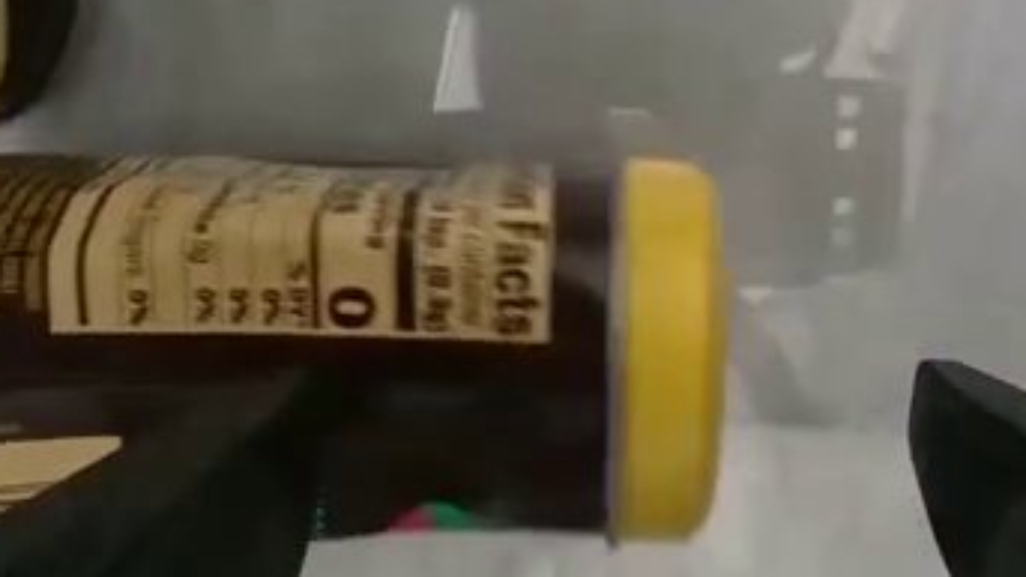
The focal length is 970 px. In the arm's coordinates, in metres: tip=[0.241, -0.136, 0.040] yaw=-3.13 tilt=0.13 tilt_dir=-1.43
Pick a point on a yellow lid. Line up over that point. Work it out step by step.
Yellow lid: pixel (668, 342)
Where the gripper would land: (628, 410)
Offset right in the image ≈ 0.005 m
Offset up in the image ≈ 0.008 m
Image right, in the arm's axes = (cos(yaw), sin(yaw)) = (cos(-3.13), sin(-3.13)) = (-1.000, -0.012)
Image up, in the arm's axes = (-sin(yaw), cos(yaw)) = (0.012, -1.000)
Move = offset right * image right + offset up * image up = 0.005 * (-1.000, -0.012) + 0.008 * (0.012, -1.000) = (-0.005, -0.008) m
New position = tip + move = (0.241, -0.136) + (-0.005, -0.008) = (0.236, -0.144) m
Length of the move = sqrt((-0.005)^2 + (-0.008)^2) = 0.009 m
Lined up before the move (within 0.02 m)? 0.009 < 0.02, so yes
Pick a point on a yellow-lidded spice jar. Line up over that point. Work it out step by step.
Yellow-lidded spice jar: pixel (237, 342)
Where the gripper would land: (628, 410)
Offset right in the image ≈ -0.044 m
Offset up in the image ≈ 0.008 m
Image right, in the arm's axes = (cos(yaw), sin(yaw)) = (cos(-3.13), sin(-3.13)) = (-1.000, -0.012)
Image up, in the arm's axes = (-sin(yaw), cos(yaw)) = (0.012, -1.000)
Move = offset right * image right + offset up * image up = -0.044 * (-1.000, -0.012) + 0.008 * (0.012, -1.000) = (0.044, -0.007) m
New position = tip + move = (0.241, -0.136) + (0.044, -0.007) = (0.285, -0.143) m
Length of the move = sqrt(0.044^2 + (-0.007)^2) = 0.045 m
Lined up before the move (within 0.02 m)? 0.045 >= 0.02, so no
